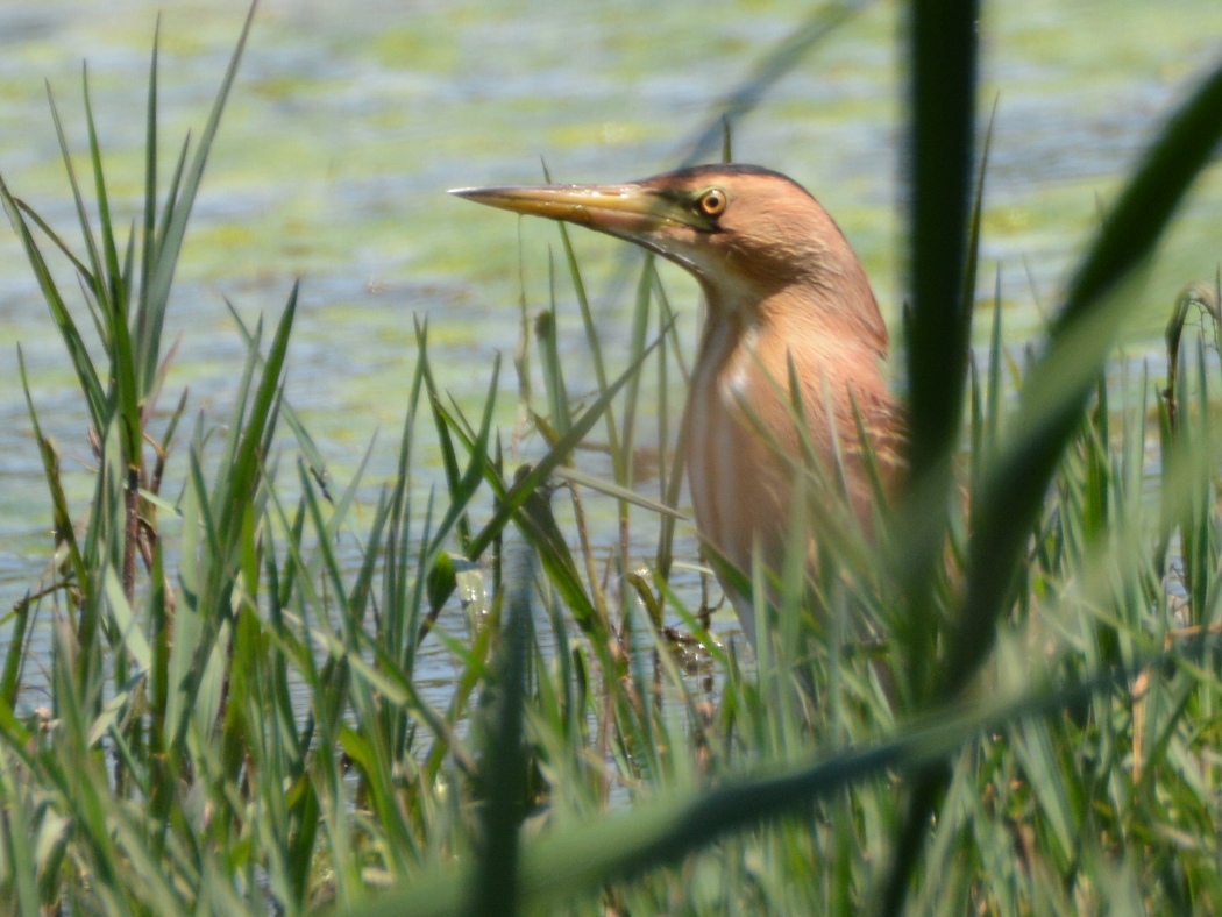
[request] Could you estimate how far the bird at (755, 347) is from the camera? [inches] Round it.
[reply] About 24 inches.
[request] Could you estimate how far the surface at (1075, 346) is from the camera? [inches] Round it.
[reply] About 12 inches.
[request] Could you estimate how far the surface at (733, 294) is from the camera? [inches] Round it.
[reply] About 25 inches.
[request] Could you estimate how far the surface at (723, 356) is from the camera? [inches] Round it.
[reply] About 25 inches.
[request] Could you estimate how far the surface at (751, 246) is from the camera? [inches] Round it.
[reply] About 24 inches.
